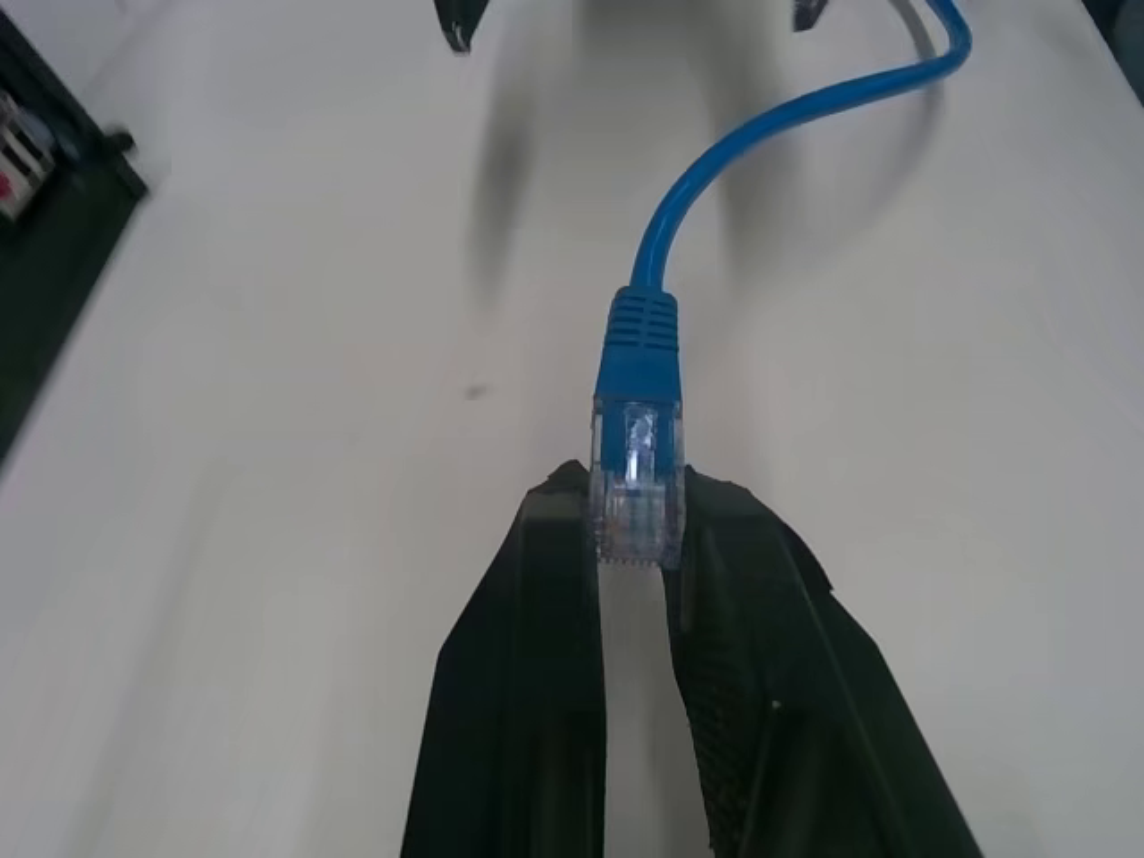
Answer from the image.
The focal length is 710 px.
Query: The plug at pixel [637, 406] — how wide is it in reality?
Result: It measures about 11 mm.
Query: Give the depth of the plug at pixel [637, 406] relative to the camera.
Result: 91 mm, roughly.
